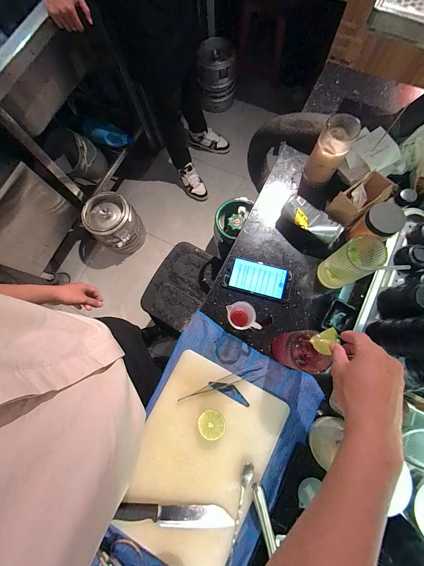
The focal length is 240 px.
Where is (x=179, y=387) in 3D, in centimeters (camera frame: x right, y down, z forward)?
(-6.8, 21.4, 49.8)

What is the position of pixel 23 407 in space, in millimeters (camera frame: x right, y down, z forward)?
(-178, 117, 228)

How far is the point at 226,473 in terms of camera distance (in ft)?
1.500

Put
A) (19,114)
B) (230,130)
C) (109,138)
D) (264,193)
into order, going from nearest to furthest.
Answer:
1. (264,193)
2. (19,114)
3. (109,138)
4. (230,130)

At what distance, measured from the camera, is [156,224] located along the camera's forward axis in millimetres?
1426

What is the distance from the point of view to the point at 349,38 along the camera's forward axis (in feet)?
3.172

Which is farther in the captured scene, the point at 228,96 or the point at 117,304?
the point at 228,96

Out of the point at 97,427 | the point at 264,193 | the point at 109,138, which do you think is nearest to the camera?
the point at 97,427

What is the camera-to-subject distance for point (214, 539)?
42.5 centimetres

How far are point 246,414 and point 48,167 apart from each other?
3.876 feet

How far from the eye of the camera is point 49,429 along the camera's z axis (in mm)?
234

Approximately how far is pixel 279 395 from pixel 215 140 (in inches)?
56.39

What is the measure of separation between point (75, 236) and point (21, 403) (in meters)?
1.349

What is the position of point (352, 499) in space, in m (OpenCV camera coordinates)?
(0.127, 0.195, 0.218)

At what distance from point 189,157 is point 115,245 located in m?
0.733

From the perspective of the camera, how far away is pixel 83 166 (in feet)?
3.562

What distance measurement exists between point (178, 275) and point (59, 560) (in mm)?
801

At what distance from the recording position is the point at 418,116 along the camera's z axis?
1.695ft

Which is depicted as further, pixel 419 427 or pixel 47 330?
pixel 419 427

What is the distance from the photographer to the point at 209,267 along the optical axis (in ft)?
3.040

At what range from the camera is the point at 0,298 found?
27.8cm

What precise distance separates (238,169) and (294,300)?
3.872 feet
